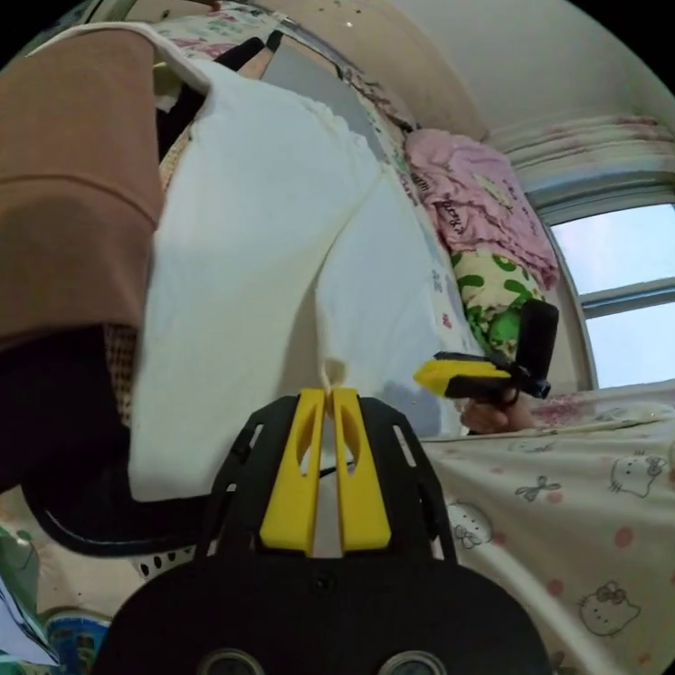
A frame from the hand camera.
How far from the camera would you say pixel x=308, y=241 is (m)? 0.397 m, roughly.
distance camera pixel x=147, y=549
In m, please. Looks like 0.125 m.
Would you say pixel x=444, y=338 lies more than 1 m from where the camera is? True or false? False
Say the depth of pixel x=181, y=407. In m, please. Depth: 0.202 m.
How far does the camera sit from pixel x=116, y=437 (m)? About 0.137 m.
